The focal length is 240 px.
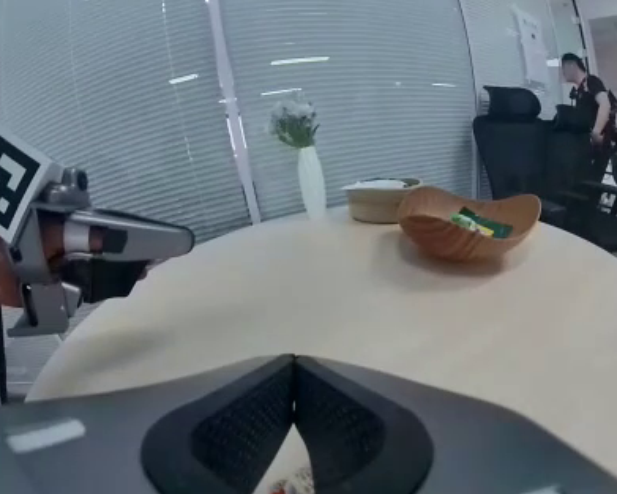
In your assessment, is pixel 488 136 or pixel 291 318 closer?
pixel 291 318

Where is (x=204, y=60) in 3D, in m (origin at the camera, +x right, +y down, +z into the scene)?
(-0.335, -0.613, 0.617)

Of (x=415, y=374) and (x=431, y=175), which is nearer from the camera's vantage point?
(x=415, y=374)

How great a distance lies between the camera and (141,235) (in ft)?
0.535

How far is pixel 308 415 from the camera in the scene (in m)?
0.095

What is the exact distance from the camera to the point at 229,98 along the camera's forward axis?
2.214ft

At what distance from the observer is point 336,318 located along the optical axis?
29.2 cm

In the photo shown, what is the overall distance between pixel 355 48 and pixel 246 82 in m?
0.424

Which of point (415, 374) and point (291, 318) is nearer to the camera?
point (415, 374)

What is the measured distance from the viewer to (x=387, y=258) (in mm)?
418

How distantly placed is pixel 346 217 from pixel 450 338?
49.9 cm

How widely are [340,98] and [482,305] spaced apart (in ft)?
2.625

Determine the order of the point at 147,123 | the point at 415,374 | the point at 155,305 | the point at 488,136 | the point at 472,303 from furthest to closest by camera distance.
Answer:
the point at 488,136 → the point at 147,123 → the point at 155,305 → the point at 472,303 → the point at 415,374

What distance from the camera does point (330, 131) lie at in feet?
2.650

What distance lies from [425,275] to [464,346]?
146 millimetres

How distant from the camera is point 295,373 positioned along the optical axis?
10.2cm

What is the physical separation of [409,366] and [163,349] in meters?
0.296

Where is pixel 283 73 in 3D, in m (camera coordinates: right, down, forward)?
(-0.079, -0.588, 0.694)

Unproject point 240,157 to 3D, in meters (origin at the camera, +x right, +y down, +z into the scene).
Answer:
(-0.226, -0.303, 0.751)

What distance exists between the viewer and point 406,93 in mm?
820

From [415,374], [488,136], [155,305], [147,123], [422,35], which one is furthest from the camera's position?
[488,136]

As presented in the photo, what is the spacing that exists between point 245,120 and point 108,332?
0.712 m

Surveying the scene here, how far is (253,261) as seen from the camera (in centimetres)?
49.8
